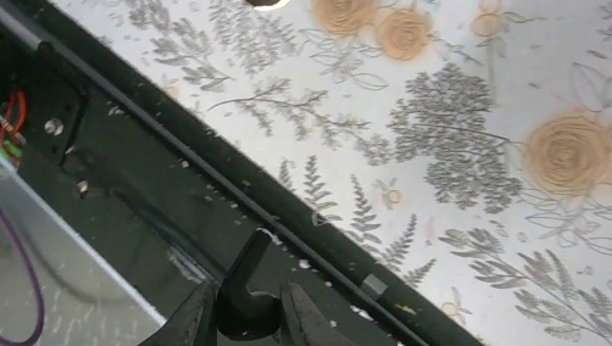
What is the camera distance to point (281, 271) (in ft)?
1.169

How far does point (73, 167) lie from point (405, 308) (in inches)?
11.37

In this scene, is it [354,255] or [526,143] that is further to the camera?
[354,255]

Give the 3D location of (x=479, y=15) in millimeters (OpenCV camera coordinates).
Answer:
(87, -80, 288)

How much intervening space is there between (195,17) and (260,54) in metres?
0.057

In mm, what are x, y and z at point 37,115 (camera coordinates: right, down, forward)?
(-228, -50, 432)

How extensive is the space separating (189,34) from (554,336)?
29.0 centimetres

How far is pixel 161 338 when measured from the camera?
0.095 metres

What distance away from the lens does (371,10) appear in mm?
311

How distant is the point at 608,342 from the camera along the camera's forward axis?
0.278 metres

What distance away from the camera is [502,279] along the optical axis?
297 millimetres

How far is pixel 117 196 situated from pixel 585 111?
31.9 centimetres

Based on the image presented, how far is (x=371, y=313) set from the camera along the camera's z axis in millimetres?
331

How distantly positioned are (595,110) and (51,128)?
1.248ft

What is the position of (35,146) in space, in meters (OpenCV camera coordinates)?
(-0.234, -0.023, 0.438)

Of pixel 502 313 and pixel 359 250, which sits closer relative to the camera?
pixel 502 313

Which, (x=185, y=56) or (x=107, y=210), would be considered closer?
(x=185, y=56)

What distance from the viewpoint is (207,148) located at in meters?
0.371

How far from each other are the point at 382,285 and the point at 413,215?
50mm

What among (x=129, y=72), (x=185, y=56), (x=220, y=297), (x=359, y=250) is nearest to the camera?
(x=220, y=297)

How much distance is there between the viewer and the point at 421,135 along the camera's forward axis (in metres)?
0.307

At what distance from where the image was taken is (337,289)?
0.339 m

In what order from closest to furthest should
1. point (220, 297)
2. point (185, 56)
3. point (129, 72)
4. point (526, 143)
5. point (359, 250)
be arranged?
point (220, 297), point (526, 143), point (359, 250), point (185, 56), point (129, 72)
